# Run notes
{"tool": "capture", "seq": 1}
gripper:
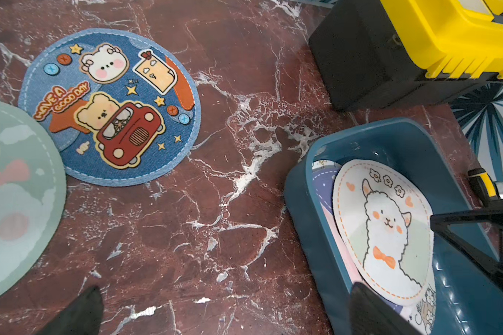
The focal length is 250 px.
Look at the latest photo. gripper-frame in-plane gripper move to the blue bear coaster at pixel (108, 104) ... 12.6 cm to the left; 0.9 cm up
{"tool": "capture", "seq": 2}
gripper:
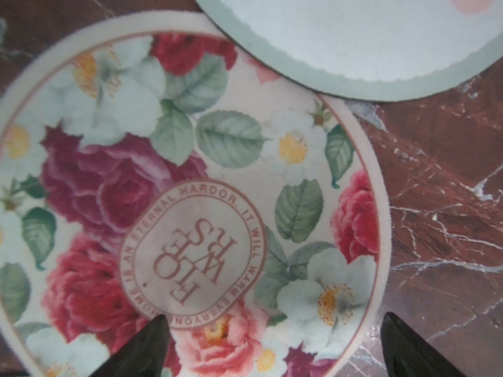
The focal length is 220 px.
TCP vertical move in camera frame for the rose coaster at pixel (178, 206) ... up
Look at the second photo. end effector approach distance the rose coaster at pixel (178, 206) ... 2.2 cm
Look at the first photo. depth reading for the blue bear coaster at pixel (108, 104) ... 27.1 cm
